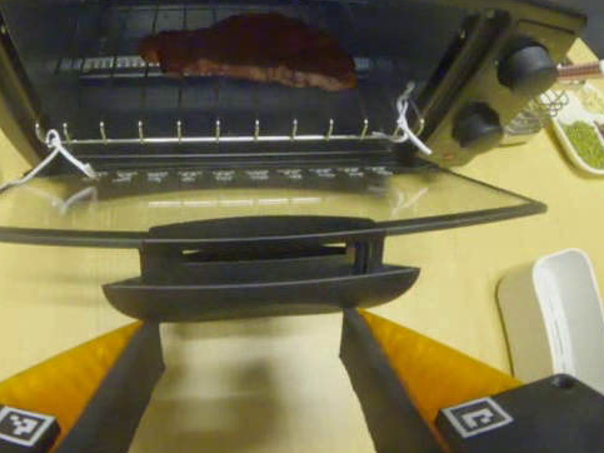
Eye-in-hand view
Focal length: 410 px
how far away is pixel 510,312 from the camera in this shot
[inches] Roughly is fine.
10 inches

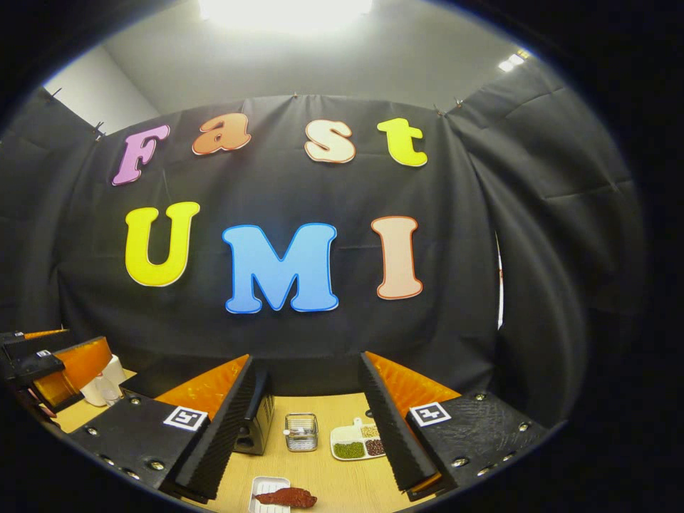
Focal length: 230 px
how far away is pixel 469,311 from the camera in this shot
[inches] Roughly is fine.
27 inches

